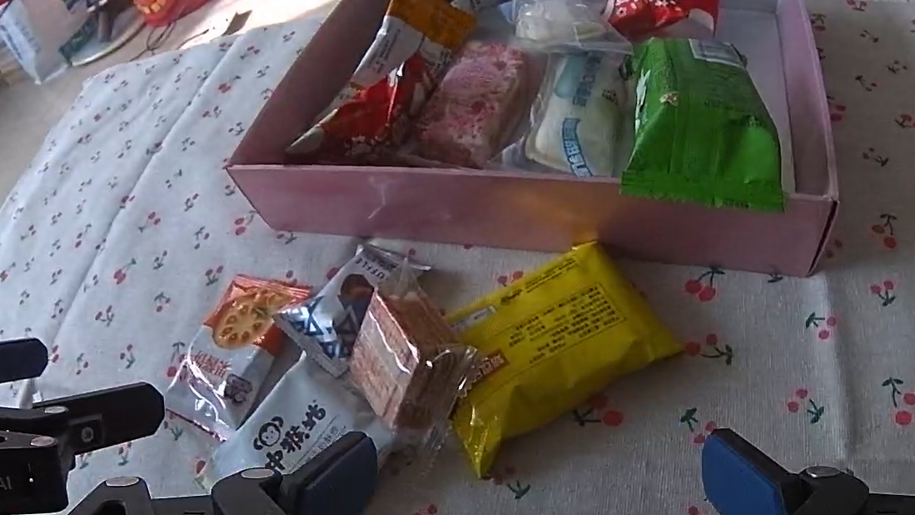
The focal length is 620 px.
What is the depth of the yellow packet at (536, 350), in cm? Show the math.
Physical size ≈ 7.1 cm
Edges: (460, 399), (634, 289)
Size in the image = √((634 - 460)² + (399 - 289)²) = 206 px
Distance from the camera = focal length · physical size / size in the image = 620 · 7.1 / 206 = 21.4 cm
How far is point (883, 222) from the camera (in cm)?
23.5
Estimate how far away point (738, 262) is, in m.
0.231
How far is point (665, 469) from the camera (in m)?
0.196
